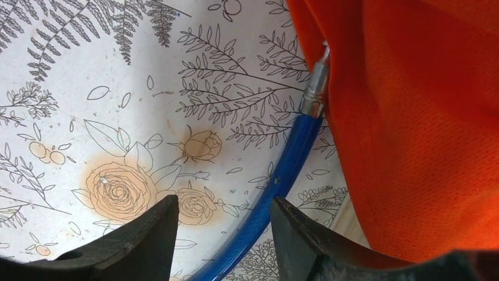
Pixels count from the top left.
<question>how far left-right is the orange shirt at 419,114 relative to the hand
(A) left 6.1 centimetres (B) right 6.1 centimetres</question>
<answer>B</answer>
